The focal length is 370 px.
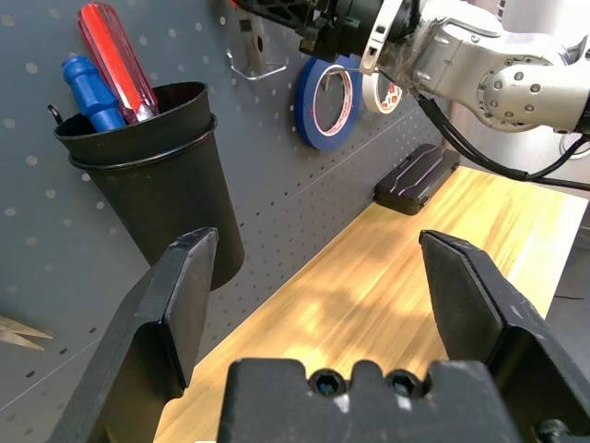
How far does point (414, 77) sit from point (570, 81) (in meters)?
0.094

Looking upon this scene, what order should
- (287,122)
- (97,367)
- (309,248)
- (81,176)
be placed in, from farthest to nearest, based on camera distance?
(309,248), (287,122), (81,176), (97,367)

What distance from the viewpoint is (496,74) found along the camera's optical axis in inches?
9.28

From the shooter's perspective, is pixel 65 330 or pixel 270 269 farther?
pixel 270 269

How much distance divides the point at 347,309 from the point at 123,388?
0.408m

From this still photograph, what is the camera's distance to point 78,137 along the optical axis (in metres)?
0.172

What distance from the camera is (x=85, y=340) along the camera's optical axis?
0.295 meters

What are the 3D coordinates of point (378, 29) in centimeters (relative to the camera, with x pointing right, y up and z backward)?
(5.6, 12.8, -24.2)

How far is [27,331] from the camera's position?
0.792 ft

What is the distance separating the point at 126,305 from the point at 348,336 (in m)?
0.376

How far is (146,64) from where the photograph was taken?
26.0 centimetres

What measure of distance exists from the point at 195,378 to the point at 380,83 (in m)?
0.446

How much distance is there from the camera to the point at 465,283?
0.312 feet

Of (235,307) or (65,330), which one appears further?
(235,307)

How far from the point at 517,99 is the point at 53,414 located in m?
0.420

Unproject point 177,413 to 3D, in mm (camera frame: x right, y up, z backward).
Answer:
(-121, -197, -373)

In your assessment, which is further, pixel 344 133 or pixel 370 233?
pixel 370 233

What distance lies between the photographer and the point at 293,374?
0.200 ft

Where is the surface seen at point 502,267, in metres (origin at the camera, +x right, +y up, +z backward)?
(0.283, -0.061, -0.493)

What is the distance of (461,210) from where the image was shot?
600mm

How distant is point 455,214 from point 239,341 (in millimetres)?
398

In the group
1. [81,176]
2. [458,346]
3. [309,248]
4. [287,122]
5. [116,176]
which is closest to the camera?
[458,346]

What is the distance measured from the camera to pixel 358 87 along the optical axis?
0.459m
